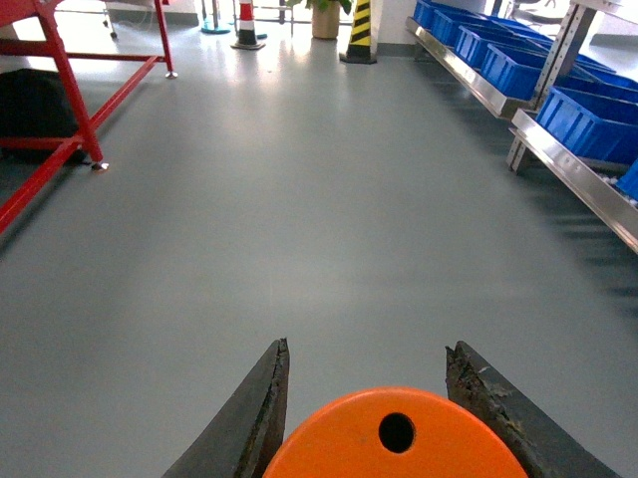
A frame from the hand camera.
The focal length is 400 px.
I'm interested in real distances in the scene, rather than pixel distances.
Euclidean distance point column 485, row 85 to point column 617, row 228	115.5 centimetres
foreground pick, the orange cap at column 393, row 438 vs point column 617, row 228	The orange cap at column 393, row 438
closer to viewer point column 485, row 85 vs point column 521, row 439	Point column 521, row 439
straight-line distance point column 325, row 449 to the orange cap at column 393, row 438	1.1 centimetres
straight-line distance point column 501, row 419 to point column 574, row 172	176.3 centimetres
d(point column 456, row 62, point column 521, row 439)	281.8 centimetres
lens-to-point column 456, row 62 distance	248.8 centimetres
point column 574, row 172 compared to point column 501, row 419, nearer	Point column 501, row 419
